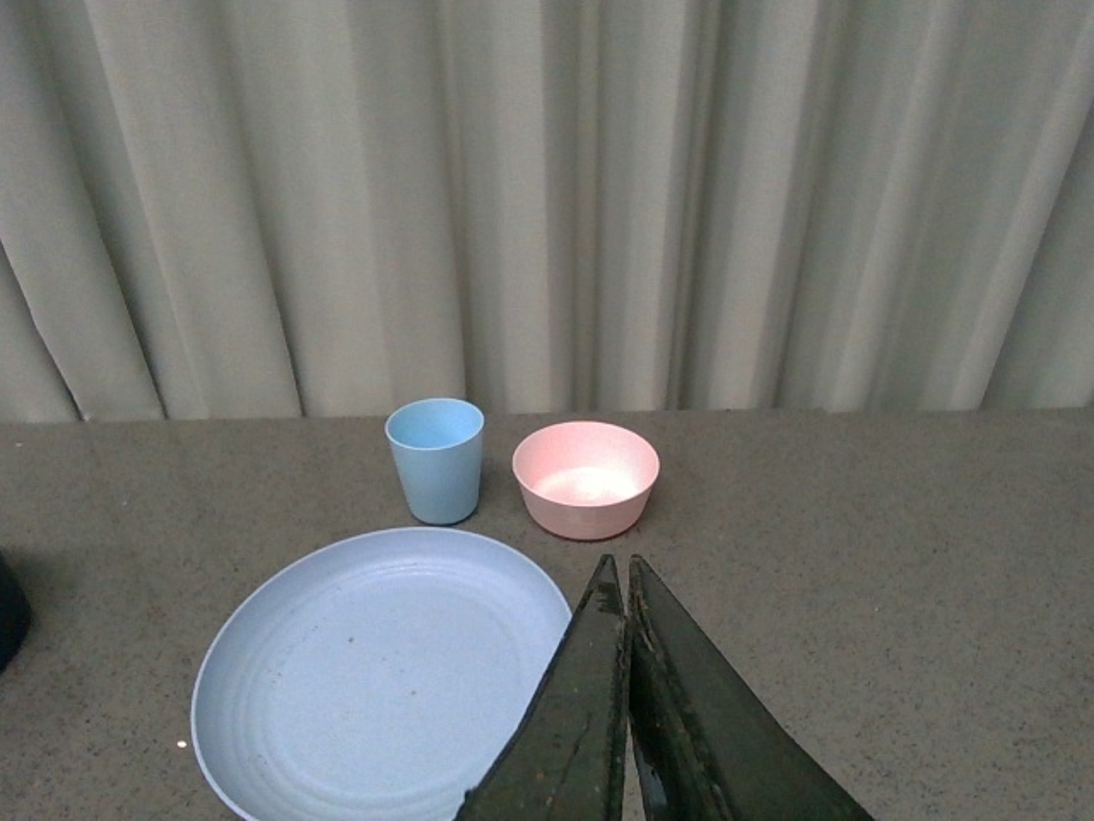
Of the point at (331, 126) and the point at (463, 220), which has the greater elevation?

point at (331, 126)

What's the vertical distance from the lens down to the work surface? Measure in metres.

0.354

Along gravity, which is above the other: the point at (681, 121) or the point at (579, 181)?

point at (681, 121)

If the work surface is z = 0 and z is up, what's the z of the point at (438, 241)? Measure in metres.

0.184

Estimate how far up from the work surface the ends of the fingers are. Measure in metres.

0.285

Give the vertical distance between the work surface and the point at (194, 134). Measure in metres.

0.284

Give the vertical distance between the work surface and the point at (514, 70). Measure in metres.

0.326

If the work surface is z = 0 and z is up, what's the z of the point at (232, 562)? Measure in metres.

0.000

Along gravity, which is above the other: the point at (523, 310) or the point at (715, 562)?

point at (523, 310)

